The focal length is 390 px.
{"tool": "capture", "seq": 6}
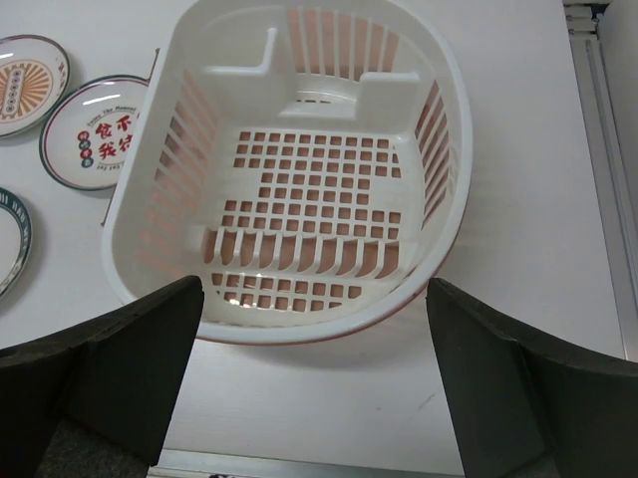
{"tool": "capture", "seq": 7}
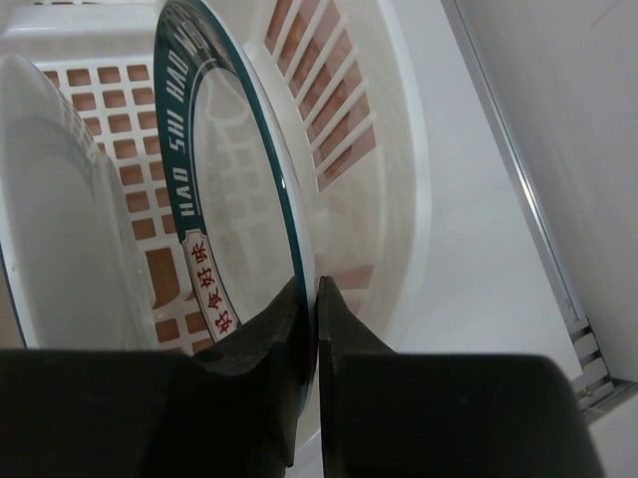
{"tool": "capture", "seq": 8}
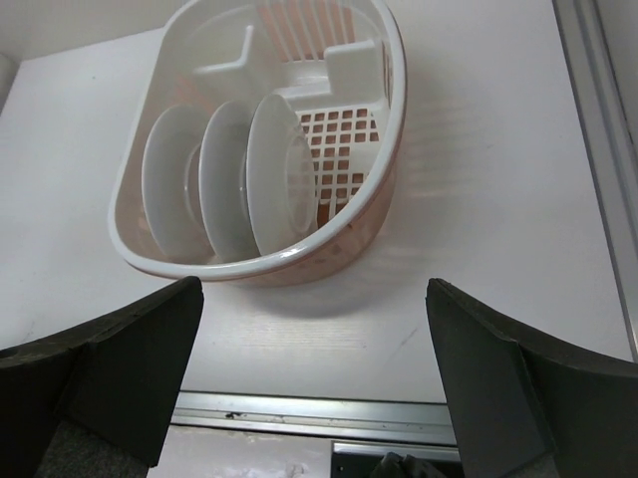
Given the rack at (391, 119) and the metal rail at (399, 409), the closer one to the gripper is the rack.
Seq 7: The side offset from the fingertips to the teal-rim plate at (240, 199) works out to 0.04 m to the left.
